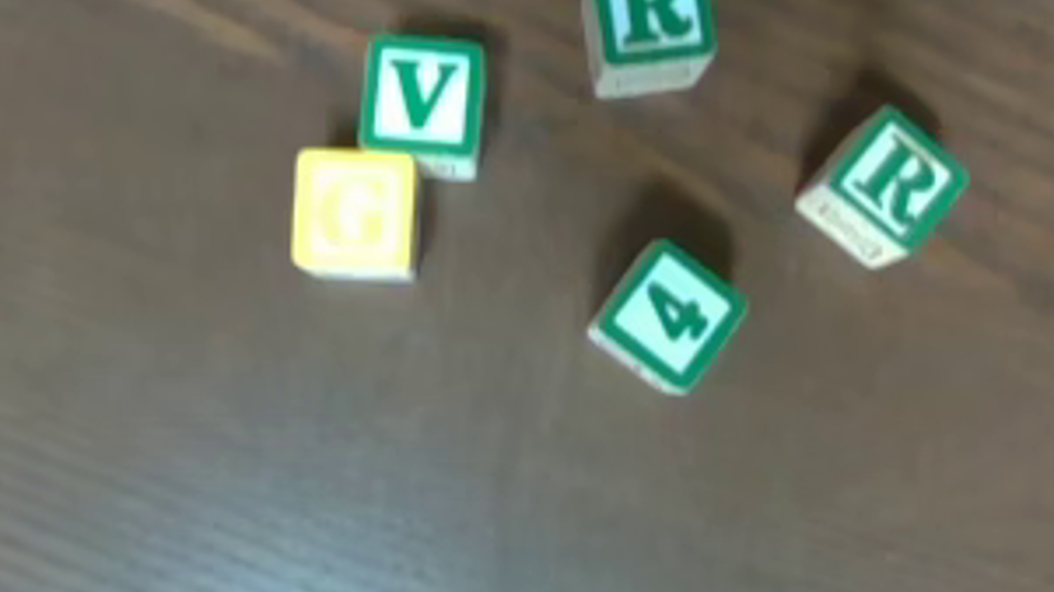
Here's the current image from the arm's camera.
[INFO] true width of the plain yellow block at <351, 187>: 3 cm
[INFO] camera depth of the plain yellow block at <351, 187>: 29 cm
